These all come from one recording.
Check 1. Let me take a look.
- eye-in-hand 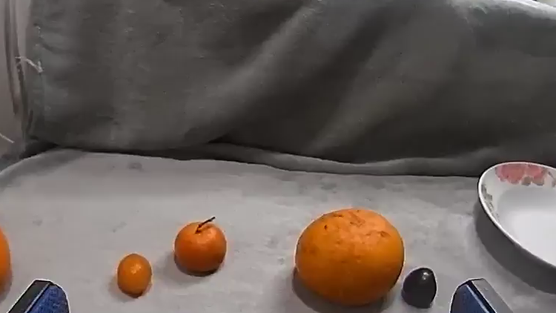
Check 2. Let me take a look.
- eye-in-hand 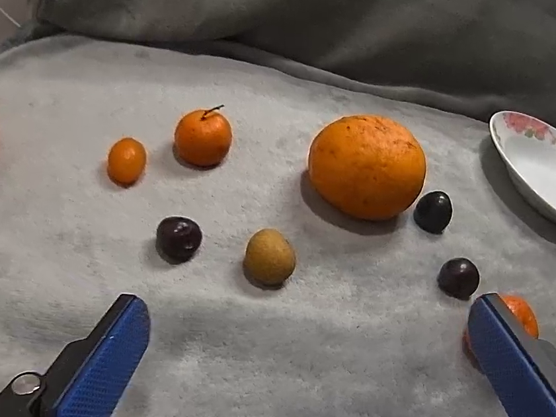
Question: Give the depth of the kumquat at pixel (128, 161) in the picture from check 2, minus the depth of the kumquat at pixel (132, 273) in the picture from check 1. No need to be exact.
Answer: -7 centimeters.

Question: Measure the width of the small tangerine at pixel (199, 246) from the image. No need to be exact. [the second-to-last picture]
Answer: 4 centimeters.

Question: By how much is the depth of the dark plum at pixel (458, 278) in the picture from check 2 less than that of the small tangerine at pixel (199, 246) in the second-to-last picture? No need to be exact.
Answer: 9 centimeters.

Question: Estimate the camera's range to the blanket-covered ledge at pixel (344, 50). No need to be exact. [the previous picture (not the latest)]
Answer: 41 centimeters.

